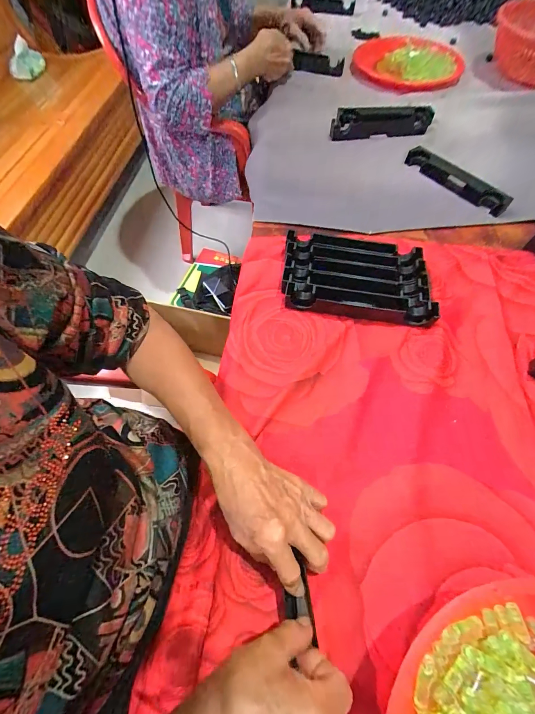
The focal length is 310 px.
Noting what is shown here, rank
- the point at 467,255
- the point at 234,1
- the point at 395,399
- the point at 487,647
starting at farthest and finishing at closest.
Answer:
1. the point at 234,1
2. the point at 467,255
3. the point at 395,399
4. the point at 487,647

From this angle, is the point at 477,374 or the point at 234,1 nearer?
the point at 477,374

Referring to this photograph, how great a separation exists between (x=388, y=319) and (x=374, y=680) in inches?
14.37

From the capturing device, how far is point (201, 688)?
196 mm

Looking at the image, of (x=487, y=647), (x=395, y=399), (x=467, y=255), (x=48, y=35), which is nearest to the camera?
(x=487, y=647)

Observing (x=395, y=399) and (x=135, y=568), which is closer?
(x=135, y=568)

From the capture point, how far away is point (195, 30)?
2.166ft

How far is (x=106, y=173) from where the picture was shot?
146.8 centimetres

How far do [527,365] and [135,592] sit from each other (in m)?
0.491

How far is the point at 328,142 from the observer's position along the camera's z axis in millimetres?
644

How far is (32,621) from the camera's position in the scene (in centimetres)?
18.5

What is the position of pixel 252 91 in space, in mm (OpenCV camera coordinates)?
(-39, -683, 784)

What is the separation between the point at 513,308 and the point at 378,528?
0.357 m

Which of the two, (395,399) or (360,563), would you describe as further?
(395,399)

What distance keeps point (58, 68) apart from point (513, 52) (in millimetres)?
2342

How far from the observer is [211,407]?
12.06 inches

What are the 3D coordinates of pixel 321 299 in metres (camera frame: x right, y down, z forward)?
(0.073, -0.078, 0.414)

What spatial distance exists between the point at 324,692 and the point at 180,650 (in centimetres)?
16.0

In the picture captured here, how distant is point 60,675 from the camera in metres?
0.214

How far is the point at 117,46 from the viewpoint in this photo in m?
0.650

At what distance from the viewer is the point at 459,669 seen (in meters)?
0.242

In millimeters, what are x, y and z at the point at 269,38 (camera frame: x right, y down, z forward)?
(5, -671, 644)

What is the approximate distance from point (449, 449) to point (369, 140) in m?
0.628
